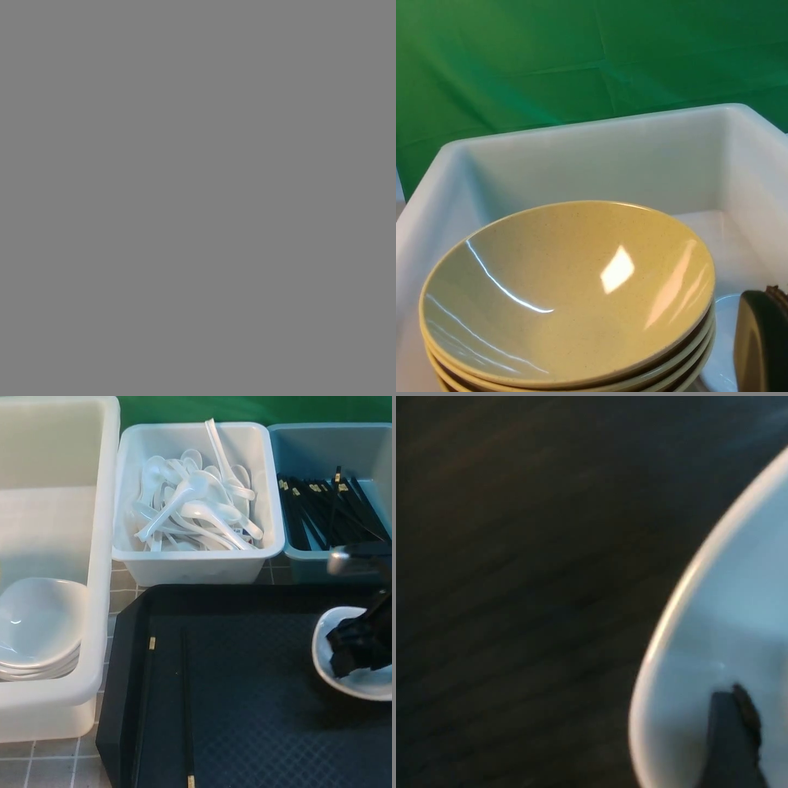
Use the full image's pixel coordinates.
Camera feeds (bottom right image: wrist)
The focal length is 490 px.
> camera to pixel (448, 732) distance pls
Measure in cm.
20.2
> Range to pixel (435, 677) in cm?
20.1
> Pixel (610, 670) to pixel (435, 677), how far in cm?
7.3
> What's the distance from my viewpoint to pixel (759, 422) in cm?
14.5
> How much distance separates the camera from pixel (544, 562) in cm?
17.7
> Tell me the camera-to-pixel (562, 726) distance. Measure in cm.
18.2
